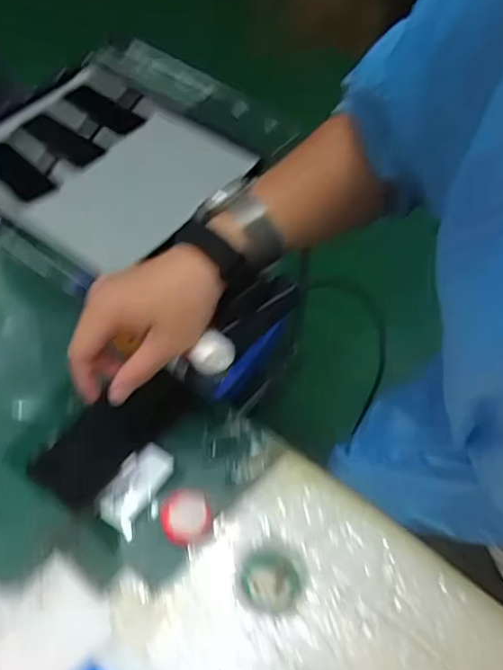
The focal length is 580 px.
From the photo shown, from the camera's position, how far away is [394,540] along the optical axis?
430 millimetres

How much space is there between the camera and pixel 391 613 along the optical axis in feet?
1.30

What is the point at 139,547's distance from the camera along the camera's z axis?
17.02 inches

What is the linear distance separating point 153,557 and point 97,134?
661 mm

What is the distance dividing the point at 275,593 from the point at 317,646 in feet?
0.15

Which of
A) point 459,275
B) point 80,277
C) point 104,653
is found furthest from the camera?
point 80,277

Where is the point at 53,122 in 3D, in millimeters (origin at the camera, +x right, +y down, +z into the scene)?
(-286, -301, 884)

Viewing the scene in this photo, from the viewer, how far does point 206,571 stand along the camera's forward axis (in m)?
0.42

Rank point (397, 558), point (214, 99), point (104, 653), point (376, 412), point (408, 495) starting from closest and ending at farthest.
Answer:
point (104, 653) → point (397, 558) → point (408, 495) → point (376, 412) → point (214, 99)

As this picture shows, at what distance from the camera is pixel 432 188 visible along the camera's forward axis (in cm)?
34.2

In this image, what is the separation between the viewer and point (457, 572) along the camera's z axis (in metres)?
0.42

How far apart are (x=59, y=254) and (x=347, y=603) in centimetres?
58.0

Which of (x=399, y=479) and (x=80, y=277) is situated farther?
(x=80, y=277)

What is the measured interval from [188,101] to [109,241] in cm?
29.9

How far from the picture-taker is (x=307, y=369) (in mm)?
688

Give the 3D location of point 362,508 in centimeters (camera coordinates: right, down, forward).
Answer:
(8.7, 13.8, 44.8)

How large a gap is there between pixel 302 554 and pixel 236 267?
0.22 metres

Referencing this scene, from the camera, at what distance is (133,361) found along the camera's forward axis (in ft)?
1.38

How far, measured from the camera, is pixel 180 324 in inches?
16.46

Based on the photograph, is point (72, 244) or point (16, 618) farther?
point (72, 244)

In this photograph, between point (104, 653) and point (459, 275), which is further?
point (104, 653)

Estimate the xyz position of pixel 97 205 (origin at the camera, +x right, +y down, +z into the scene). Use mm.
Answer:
(-209, -171, 817)

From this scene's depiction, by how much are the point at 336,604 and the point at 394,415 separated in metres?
0.19
